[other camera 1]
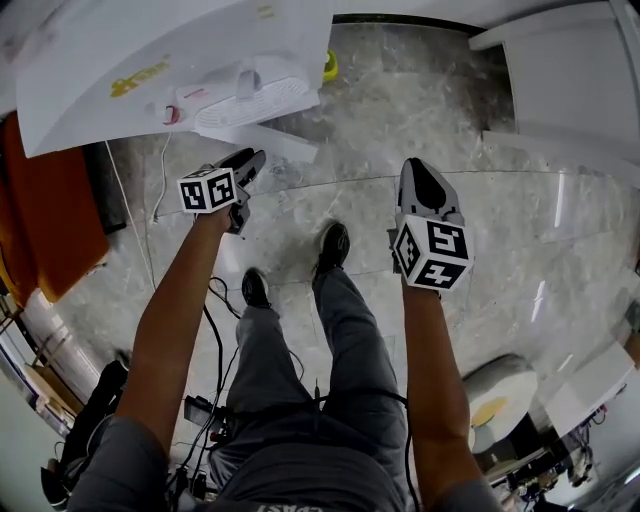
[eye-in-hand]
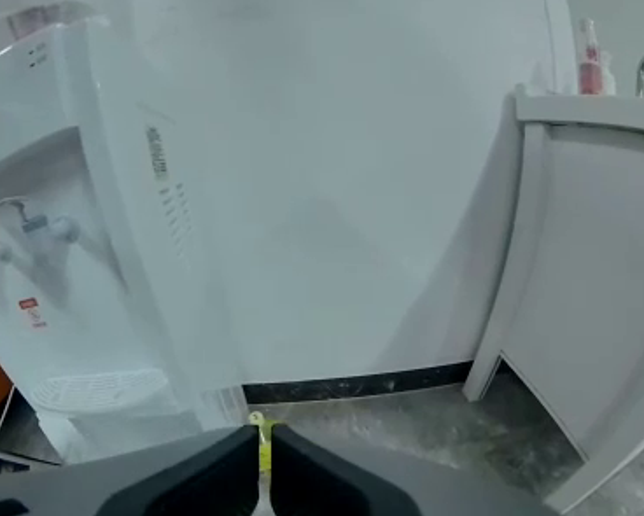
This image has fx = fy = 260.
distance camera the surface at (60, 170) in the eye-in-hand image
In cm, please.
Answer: roughly 18.1 cm
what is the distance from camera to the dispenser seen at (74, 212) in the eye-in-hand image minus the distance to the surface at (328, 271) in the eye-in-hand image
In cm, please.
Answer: roughly -39.3 cm
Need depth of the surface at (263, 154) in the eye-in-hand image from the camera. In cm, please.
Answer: roughly 48.7 cm
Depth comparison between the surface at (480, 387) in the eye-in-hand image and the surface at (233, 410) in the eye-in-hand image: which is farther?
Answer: the surface at (480, 387) in the eye-in-hand image
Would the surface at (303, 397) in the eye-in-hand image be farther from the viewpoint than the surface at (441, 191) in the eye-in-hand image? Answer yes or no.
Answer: yes
